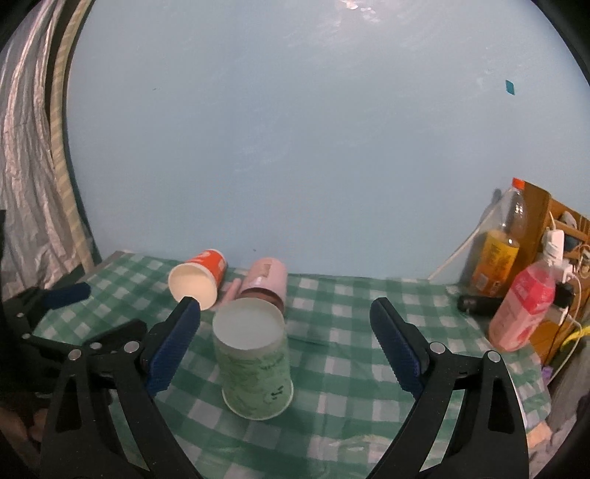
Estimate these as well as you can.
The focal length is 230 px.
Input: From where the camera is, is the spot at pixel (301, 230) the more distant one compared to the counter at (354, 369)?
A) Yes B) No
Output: A
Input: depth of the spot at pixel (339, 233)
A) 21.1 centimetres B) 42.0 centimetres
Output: B
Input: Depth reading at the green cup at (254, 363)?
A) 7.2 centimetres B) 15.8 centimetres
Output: B
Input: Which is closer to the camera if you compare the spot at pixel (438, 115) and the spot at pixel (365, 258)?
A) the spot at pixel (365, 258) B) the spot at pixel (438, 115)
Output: B
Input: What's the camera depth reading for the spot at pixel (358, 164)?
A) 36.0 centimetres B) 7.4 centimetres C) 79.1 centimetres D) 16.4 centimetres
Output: A
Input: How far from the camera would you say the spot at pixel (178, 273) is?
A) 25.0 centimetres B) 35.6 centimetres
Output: B
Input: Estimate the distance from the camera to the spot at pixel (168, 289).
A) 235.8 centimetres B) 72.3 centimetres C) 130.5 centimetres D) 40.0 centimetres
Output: D
